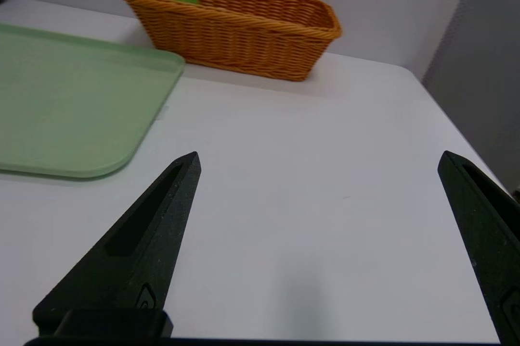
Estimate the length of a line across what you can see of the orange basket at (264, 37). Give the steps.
Physical size ~ 24.9 cm
Edges: (152, 40), (332, 40)
Size in pixels = 332 - 152 = 180 px
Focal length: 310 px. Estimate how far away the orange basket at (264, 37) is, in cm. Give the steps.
Depth = focal length * physical size / size in pixels = 310 * 24.9 / 180 = 42.9 cm
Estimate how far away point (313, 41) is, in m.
0.414
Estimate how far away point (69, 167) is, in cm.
25.6
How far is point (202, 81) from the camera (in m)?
0.420
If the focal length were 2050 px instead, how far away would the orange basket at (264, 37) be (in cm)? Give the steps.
Depth = focal length * physical size / size in pixels = 2050 * 24.9 / 180 = 283.6 cm
